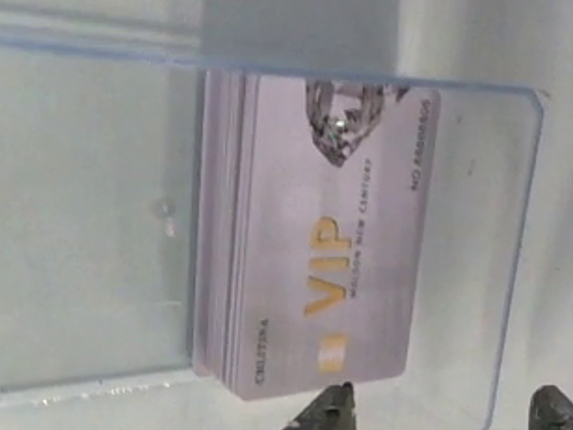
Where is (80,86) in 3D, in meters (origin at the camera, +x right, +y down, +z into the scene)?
(-0.047, -0.029, 0.205)

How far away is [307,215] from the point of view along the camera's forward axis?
0.691ft

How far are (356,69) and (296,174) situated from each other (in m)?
0.046

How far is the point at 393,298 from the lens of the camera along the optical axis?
0.229 m

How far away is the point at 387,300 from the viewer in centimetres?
22.9

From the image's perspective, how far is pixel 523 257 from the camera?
0.286 meters

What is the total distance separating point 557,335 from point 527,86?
102 mm

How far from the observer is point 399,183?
22.1cm

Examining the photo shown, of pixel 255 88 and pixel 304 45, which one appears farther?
pixel 304 45

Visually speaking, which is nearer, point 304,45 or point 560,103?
point 304,45

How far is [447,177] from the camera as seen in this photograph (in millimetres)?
261

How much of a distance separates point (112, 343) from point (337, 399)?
0.342 feet

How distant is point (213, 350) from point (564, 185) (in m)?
0.146

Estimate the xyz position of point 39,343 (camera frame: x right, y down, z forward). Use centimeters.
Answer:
(-6.0, 3.3, 21.5)

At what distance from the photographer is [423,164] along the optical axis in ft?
0.733

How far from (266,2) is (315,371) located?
9.9 cm

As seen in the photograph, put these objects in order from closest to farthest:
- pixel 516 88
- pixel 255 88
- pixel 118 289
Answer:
pixel 255 88 < pixel 118 289 < pixel 516 88

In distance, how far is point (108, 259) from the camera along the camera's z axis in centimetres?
21.8

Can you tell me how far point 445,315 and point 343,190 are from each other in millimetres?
84

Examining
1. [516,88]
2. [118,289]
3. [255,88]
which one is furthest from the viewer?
[516,88]

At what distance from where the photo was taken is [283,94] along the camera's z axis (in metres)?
0.201

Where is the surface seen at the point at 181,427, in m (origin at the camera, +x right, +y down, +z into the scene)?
(-0.030, 0.062, 0.238)

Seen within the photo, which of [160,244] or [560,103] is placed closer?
[160,244]
